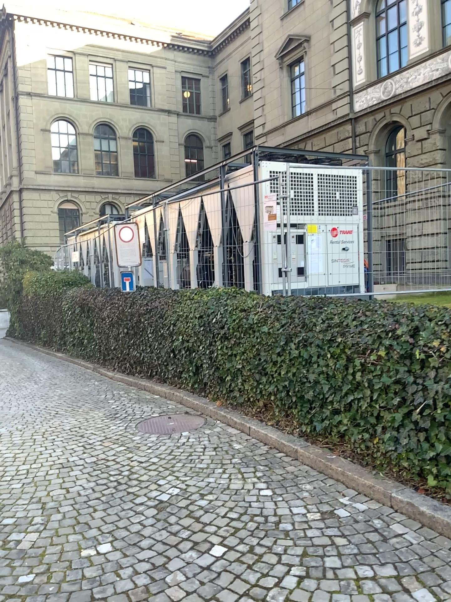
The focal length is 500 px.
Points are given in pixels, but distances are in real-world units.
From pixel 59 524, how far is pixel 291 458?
5.88ft

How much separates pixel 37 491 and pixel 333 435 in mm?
2293

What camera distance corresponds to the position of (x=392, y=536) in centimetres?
285

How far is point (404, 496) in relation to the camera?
317 cm

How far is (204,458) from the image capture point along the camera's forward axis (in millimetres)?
4105

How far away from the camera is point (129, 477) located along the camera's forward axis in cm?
382

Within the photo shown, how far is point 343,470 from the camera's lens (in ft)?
11.8

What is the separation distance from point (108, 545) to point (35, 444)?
201cm

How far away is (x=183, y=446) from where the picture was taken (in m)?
4.40

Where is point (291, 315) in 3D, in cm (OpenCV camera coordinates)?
(63, 19, 470)

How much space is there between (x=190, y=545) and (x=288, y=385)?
1951 mm

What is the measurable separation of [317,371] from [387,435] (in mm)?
868

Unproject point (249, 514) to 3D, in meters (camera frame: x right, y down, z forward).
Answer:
(0.16, 1.40, 3.17)

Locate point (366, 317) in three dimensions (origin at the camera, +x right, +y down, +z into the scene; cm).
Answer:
(112, 18, 394)

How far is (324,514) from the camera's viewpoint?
311cm

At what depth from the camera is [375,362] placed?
369 cm

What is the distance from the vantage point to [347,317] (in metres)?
4.12
